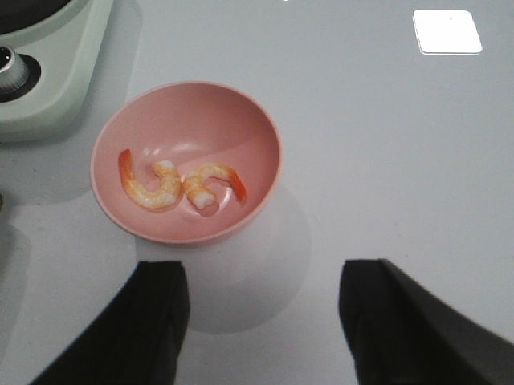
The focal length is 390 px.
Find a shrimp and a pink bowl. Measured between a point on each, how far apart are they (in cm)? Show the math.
Shrimp: pixel (159, 198), depth ≈ 31.2 cm
Pink bowl: pixel (191, 123), depth ≈ 33.0 cm
Difference across the image ≈ 6.6 cm
Depth difference = 33.0 - 31.2 = 1.8 cm
Total distance = √(difference across the image² + depth difference²) = √(6.6² + 1.8²) = 6.8 cm
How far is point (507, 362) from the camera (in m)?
0.07
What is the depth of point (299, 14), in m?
0.44
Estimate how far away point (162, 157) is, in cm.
32.8
